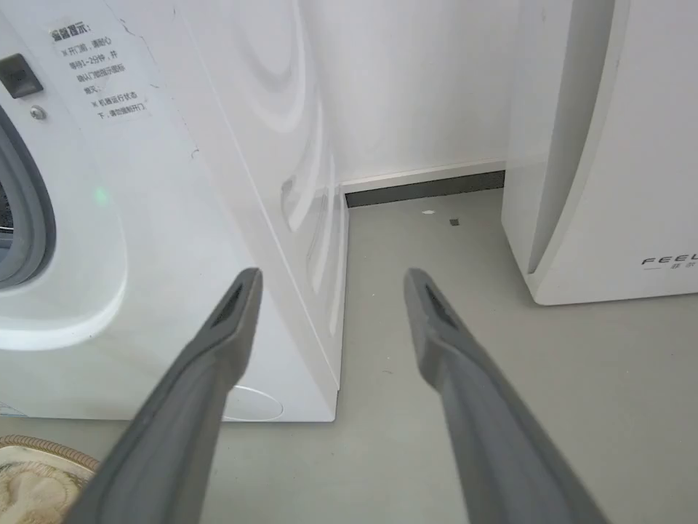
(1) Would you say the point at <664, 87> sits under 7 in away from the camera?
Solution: No
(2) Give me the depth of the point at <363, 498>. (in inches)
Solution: 16.9
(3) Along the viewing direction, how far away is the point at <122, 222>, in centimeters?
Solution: 24.2
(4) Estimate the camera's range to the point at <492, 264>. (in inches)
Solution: 25.5
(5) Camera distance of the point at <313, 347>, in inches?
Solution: 15.8
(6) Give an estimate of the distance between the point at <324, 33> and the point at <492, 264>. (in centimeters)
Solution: 49.6
